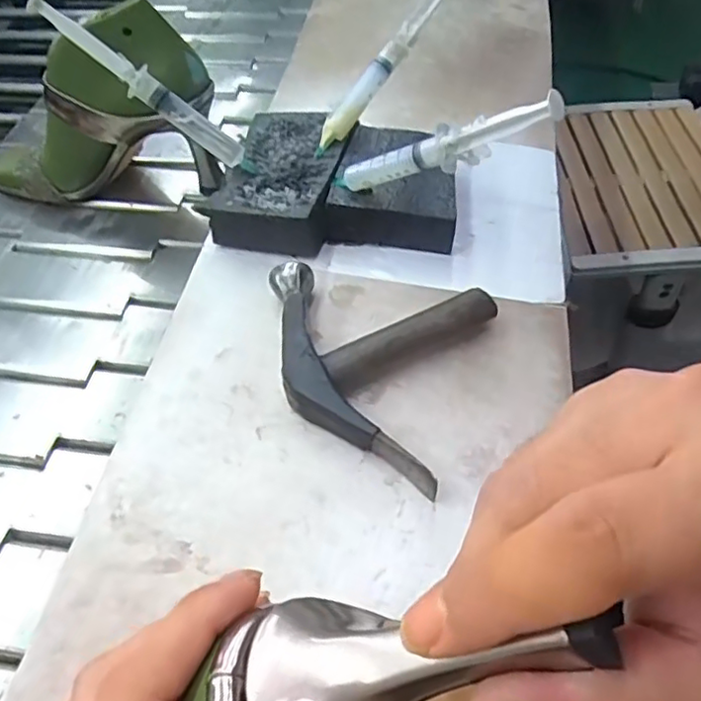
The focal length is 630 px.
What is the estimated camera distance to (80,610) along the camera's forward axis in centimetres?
29.7

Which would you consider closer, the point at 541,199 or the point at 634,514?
the point at 634,514

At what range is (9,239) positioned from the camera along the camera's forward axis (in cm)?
55.6

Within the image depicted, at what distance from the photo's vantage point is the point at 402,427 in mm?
349

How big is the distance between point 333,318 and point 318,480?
0.373ft

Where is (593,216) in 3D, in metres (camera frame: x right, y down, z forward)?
(0.349, -0.193, 0.897)

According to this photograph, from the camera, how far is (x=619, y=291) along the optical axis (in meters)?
0.893

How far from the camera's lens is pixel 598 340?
967mm

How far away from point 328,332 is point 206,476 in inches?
4.59

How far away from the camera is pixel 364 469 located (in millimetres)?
334

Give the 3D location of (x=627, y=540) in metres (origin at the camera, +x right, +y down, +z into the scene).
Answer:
(0.056, 0.038, 0.126)

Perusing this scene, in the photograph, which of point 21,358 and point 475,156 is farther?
point 21,358

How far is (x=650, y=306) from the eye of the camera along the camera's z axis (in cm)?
84.6

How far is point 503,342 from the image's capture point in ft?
1.258

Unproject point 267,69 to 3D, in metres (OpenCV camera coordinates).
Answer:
(-0.094, -0.320, 0.721)

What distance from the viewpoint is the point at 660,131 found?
96.3 cm

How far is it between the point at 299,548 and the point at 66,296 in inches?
12.40

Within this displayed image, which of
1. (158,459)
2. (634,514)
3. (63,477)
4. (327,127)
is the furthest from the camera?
(327,127)

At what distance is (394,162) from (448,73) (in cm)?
22.9

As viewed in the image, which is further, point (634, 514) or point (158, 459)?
point (158, 459)

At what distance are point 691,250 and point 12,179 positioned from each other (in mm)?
765

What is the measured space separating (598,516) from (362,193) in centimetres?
33.0

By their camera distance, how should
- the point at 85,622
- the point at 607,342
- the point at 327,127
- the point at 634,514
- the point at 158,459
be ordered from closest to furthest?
the point at 634,514
the point at 85,622
the point at 158,459
the point at 327,127
the point at 607,342
